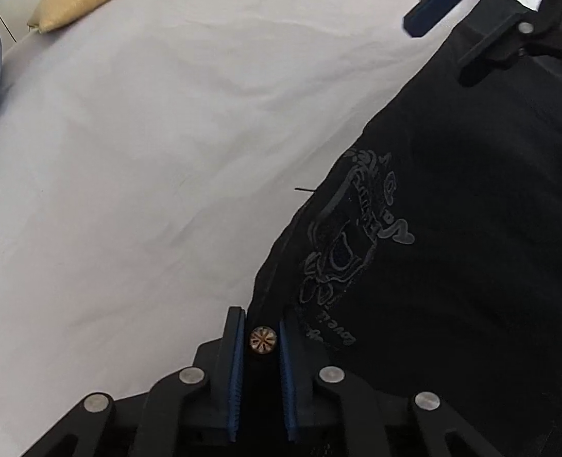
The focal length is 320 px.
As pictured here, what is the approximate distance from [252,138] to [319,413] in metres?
0.197

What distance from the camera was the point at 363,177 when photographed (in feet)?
0.470

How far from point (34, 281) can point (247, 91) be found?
240 millimetres

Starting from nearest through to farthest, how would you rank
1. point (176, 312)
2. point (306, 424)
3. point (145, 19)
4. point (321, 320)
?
point (306, 424), point (321, 320), point (176, 312), point (145, 19)

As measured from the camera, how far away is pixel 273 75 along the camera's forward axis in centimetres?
25.9

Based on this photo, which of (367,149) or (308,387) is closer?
(308,387)

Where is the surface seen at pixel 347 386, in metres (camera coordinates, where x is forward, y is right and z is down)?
(0.071, 0.017, 0.039)

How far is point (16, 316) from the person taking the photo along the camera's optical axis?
0.183 metres

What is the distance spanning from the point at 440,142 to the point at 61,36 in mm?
745

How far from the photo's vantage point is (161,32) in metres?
0.344

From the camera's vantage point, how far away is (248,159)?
21.9cm

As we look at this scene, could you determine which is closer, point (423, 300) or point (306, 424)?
point (306, 424)

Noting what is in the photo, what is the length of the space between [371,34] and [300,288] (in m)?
0.288

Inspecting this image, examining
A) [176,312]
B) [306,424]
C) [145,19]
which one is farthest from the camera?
[145,19]

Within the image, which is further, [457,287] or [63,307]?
[63,307]

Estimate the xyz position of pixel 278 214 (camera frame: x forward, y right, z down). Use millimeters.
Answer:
(203, -2, -9)

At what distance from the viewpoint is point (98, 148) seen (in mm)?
250

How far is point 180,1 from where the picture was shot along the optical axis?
1.311ft

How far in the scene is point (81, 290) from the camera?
0.187m

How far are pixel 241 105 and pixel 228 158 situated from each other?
58 millimetres

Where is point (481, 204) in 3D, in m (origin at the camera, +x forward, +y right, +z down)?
(0.149, 0.111, -0.013)

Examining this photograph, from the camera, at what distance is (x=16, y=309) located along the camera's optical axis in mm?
185

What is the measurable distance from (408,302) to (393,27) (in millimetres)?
305
